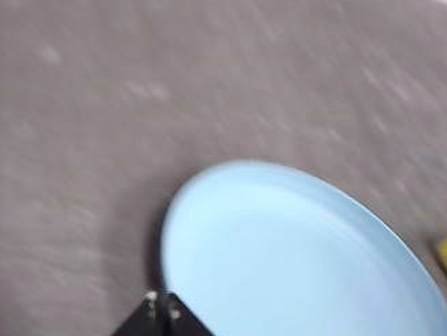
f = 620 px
**Is the plate at (317,296) in excess of 87 centimeters from the lens?**
No

**Depth-wise, the spot at pixel (62,214) or the spot at pixel (284,105): which comes first?**
The spot at pixel (62,214)

**Which one is more in the foreground, the spot at pixel (113,310) or the spot at pixel (129,60)?**
The spot at pixel (113,310)

**closer to camera: the spot at pixel (15,99) or the spot at pixel (73,292)?**
The spot at pixel (73,292)

**Is the spot at pixel (11,216) more distant from the camera than 26 centimeters?**
Yes

